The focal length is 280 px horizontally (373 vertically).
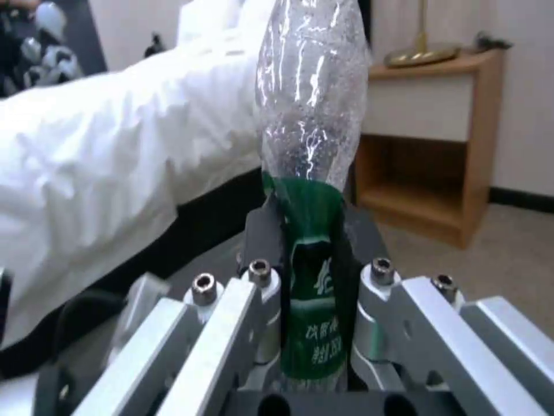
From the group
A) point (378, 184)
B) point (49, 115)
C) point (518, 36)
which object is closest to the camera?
point (49, 115)

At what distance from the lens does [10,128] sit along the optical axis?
46.0cm

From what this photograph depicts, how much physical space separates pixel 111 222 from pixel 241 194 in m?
0.350

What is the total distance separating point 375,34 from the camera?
1238 millimetres

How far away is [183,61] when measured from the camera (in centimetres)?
69.2

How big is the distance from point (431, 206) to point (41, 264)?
43.42 inches

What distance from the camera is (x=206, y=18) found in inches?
60.04

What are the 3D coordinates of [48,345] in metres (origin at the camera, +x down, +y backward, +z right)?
(0.205, -0.558, -0.457)

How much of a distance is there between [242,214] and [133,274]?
0.312 metres

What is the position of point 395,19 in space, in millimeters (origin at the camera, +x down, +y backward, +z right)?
(-595, -1167, 493)

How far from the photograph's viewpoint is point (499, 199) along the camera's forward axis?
105.8cm

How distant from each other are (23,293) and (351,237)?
593 millimetres

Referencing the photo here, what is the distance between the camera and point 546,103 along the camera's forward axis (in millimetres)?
908

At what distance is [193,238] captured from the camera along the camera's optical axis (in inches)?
29.18

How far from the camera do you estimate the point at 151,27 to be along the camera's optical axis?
235.0cm

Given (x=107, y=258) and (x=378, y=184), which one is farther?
(x=378, y=184)

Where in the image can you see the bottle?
[311, 115]

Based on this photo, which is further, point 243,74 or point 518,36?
point 518,36
